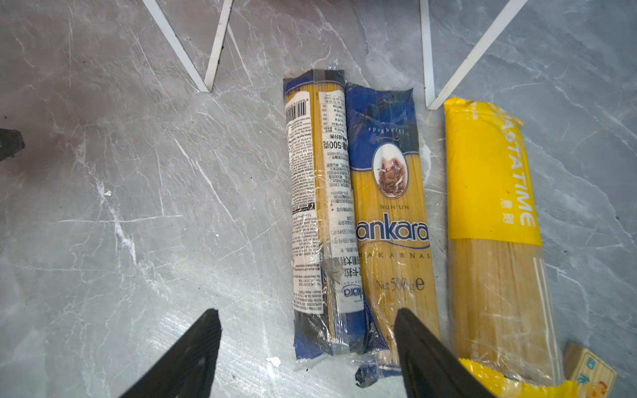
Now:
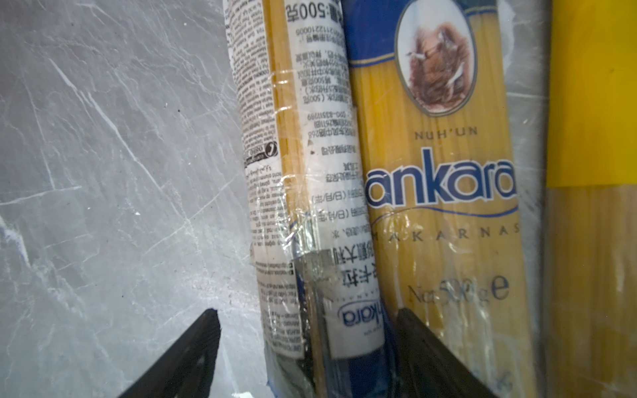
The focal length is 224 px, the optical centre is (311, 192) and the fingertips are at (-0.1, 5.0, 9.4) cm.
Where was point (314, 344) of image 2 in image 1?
[329, 305]
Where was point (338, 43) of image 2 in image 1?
[346, 160]
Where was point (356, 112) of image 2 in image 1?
[353, 192]
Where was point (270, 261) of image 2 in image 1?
[306, 263]
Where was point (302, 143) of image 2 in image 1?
[327, 204]
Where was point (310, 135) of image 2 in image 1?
[331, 201]
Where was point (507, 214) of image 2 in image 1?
[423, 248]
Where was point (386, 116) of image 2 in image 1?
[367, 196]
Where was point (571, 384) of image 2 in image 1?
[461, 345]
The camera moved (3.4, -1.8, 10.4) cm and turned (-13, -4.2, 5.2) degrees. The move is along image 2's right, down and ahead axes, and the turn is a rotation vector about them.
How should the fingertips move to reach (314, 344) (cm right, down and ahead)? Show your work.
Same point in image 1: (329, 305)
Lens distortion: small
Corrected for the turn = (329, 305) rotated by (13, 4.2, -5.2) degrees = (351, 245)
Disparity in y = 245 - 344 = -99 px
Pixels from centre = 245 - 192 = 53 px
Depth = (focal length * move down - pixels from centre * move ahead) / disparity = (224 * (-1.8) - 53 * 10.4) / (-99) = (-403.2 - 551.2) / (-99) = -954.4 / (-99) = 9.6 cm
Right of the camera ~ 0.1 cm
Down from the camera ~ 6.1 cm
Offset = (right, down, depth) - fingertips = (0.1, 6.1, 9.6) - (-0.1, 5.0, 9.4) = (0.2, 1.1, 0.2) cm
Between the fingers? maybe
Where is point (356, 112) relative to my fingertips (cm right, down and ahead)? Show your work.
Same point in image 1: (353, 192)
Lens distortion: small, but non-square pixels can throw off triangulation
Depth by eye ~ 11.0 cm
Right of the camera ~ 2.2 cm
Down from the camera ~ -3.7 cm
Offset = (right, down, depth) - fingertips = (2.2, -3.7, 11.0) - (-0.1, 5.0, 9.4) = (2.3, -8.7, 1.6) cm
Between the fingers? no
